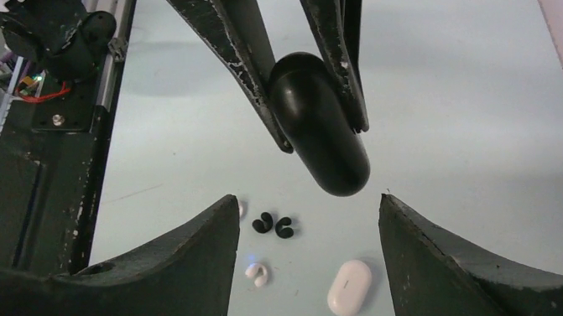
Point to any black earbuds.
(285,232)
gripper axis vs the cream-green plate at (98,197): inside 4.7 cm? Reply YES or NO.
No cream-green plate in this image
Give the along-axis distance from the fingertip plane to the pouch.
No pouch visible
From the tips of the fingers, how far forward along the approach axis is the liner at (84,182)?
Not in frame
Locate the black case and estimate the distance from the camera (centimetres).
(321,126), 12.7 cm
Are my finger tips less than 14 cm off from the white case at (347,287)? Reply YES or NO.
NO
